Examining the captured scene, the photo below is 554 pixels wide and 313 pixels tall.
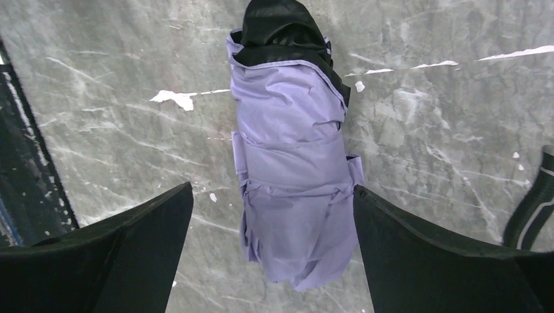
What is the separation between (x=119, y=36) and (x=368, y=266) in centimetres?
21.5

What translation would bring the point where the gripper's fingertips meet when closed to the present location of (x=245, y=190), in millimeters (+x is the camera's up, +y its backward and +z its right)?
(-3, -23, -16)

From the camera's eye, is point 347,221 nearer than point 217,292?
Yes

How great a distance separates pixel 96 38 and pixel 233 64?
0.396ft

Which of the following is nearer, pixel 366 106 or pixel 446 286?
pixel 446 286

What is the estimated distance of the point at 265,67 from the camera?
0.473ft

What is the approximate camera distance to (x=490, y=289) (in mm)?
53

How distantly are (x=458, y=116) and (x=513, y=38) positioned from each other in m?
0.055

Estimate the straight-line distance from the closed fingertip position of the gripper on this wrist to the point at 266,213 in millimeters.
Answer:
21

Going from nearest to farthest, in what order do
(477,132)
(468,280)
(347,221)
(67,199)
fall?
(468,280) → (347,221) → (477,132) → (67,199)

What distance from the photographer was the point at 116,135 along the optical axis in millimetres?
225

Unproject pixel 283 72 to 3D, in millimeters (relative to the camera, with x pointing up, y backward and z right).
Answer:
(42, -142, 1)

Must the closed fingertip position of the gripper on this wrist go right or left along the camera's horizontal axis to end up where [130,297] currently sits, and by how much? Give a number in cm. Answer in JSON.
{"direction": "left", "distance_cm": 4.3}

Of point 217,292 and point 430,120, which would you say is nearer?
point 430,120

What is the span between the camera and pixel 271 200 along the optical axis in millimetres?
162

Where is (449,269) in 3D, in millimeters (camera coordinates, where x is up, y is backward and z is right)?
(-25, -62, 37)

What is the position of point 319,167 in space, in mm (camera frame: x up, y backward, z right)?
(-7, -156, 21)

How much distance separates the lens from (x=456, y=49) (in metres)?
0.180

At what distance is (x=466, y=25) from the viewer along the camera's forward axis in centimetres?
17.5

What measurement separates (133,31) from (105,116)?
0.070m

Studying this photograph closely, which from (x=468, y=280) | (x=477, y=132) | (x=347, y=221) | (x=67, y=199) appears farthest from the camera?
(x=67, y=199)

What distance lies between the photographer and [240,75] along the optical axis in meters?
0.153

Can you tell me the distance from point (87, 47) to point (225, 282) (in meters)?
0.223

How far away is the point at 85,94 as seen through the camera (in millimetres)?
216

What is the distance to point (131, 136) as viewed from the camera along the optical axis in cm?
22.3

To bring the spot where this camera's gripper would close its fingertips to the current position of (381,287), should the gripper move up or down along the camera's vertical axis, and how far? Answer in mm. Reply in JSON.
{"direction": "down", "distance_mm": 30}

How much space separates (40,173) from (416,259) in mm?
296
